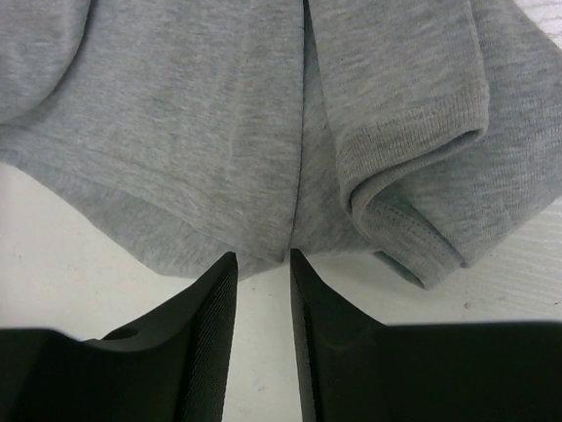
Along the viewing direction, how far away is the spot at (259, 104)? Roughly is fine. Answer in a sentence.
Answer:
The spot at (259, 104) sits about 161 millimeters away.
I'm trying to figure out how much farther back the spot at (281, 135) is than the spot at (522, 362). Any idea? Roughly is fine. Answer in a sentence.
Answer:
That's about 125 millimeters.
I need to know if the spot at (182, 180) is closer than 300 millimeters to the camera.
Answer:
yes
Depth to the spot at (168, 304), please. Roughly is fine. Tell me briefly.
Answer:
Estimated at 94 millimeters.
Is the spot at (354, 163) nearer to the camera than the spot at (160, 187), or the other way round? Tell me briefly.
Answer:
The spot at (354, 163).
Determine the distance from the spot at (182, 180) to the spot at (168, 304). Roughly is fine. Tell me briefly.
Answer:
Roughly 114 millimeters in a straight line.
